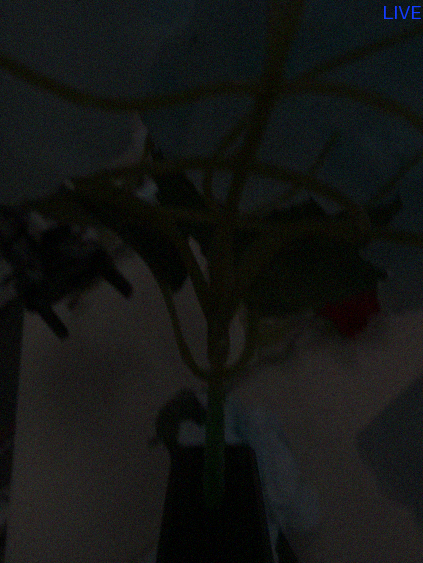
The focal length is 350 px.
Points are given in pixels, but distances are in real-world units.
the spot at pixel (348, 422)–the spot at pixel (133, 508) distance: 24.1 cm.
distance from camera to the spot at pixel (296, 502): 29.4 cm.
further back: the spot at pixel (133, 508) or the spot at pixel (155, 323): The spot at pixel (155, 323).
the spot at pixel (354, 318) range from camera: 34.8 cm.
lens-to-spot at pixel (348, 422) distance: 31.9 cm.
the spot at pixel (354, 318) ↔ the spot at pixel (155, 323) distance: 30.1 cm.
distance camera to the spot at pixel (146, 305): 57.9 cm.
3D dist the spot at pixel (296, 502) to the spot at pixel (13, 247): 41.1 cm.
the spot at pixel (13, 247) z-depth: 42.2 cm.
